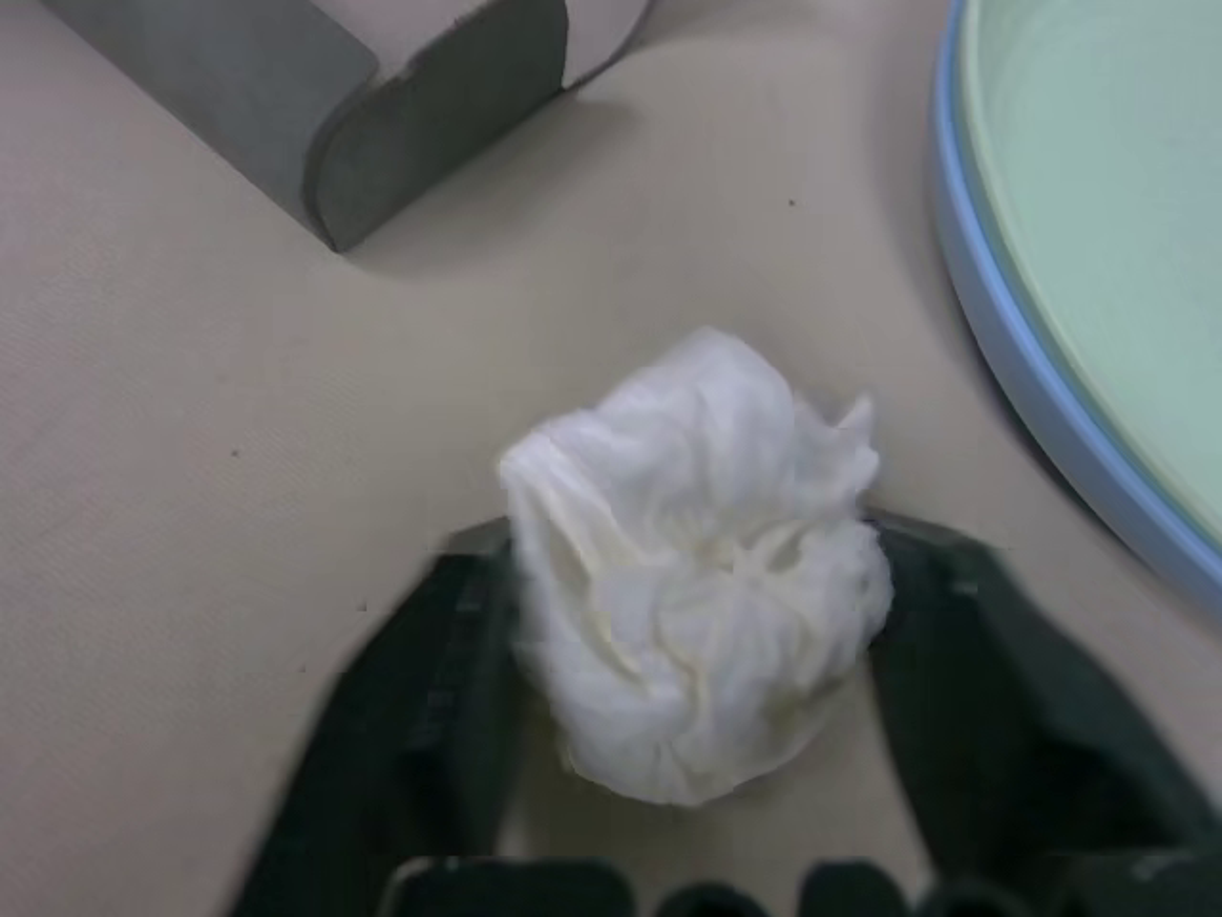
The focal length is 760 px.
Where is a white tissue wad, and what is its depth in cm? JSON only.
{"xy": [699, 554], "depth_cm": 8.3}
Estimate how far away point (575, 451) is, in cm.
8.4
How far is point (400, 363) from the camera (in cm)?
10.8
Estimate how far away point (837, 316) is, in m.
0.12
